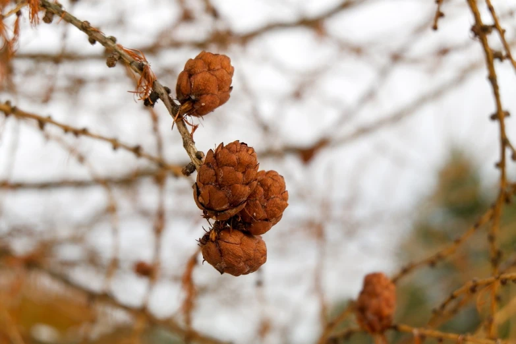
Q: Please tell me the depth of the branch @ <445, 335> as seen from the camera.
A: 30.1 cm.
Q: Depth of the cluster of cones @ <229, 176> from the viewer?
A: 22.6 cm.
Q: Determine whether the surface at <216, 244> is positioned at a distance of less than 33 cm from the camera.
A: Yes.
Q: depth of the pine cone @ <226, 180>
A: 22.6 cm.
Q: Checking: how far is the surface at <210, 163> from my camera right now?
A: 22.9 cm.
